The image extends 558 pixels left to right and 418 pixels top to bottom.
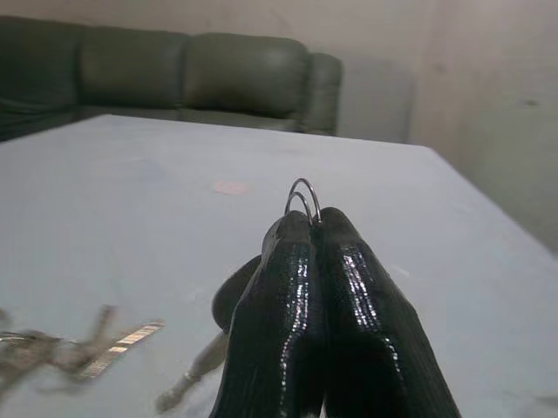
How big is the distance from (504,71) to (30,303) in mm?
1130

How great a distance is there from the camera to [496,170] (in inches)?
36.34

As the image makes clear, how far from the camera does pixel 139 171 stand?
1.621ft

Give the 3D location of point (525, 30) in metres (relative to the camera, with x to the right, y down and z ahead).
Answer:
(0.625, -0.443, 0.885)

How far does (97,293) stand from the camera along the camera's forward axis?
25.1 centimetres

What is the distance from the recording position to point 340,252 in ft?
0.239

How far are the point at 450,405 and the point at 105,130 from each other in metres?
0.923

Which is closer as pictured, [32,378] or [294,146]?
[32,378]

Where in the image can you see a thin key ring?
[302,197]

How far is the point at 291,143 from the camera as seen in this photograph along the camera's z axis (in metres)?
0.843

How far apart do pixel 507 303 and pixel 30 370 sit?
329mm

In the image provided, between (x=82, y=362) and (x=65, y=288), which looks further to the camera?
(x=65, y=288)

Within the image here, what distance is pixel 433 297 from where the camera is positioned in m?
0.280

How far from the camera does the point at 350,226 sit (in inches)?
3.41

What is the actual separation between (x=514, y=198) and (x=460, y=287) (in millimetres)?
710

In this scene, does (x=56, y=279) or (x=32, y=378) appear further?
(x=56, y=279)

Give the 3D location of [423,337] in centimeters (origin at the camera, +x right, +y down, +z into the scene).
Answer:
(2.6, 2.3, 6.2)

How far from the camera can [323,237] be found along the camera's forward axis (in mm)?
81
